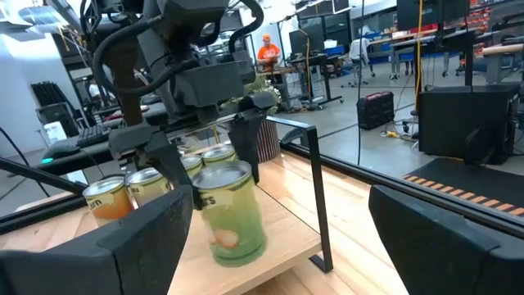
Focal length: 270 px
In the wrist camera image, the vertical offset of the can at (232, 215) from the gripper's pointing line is 4 inches down.
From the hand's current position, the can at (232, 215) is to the left.
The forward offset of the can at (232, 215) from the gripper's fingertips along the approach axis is 5 inches.
